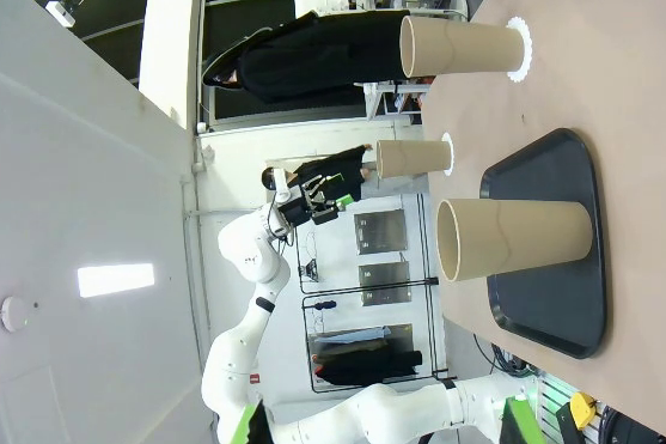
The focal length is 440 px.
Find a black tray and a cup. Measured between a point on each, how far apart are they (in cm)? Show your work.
Black tray: pixel (554, 304), depth: about 53.3 cm
Cup: pixel (487, 236), depth: about 40.4 cm
Difference across the image: about 14.3 cm
Depth difference = 53.3 - 40.4 = 12.9 cm
Distance = sqrt(difference across the image^2 + depth difference^2) = sqrt(14.3^2 + 12.9^2) = 19.3 cm
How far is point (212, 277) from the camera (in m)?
4.518
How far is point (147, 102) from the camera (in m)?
3.216
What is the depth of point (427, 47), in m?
0.474
